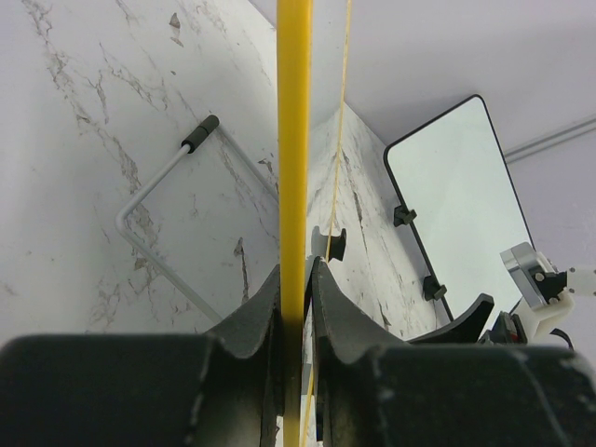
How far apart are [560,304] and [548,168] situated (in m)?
0.762

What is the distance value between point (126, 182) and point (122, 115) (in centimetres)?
4.7

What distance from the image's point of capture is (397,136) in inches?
30.79

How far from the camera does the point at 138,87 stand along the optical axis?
245 millimetres

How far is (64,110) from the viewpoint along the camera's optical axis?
0.194 metres

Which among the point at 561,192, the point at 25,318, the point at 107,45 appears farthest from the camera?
the point at 561,192

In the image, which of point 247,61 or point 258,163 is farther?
point 247,61

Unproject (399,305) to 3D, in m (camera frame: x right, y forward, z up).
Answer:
(0.137, 0.514, -0.114)

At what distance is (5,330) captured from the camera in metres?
0.141

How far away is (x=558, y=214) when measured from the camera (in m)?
0.835

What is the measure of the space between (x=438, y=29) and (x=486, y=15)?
0.223ft

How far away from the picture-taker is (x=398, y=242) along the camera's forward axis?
612 mm

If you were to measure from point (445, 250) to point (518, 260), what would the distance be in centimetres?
37.5

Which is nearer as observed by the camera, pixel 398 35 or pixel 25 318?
pixel 25 318

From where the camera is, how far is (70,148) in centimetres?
18.9

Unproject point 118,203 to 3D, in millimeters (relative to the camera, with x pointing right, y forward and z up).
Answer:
(-102, 201, 12)

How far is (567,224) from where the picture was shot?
820mm

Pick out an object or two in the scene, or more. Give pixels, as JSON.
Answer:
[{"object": "black clip", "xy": [333, 244]}, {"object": "grey wire stand", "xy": [151, 186]}]
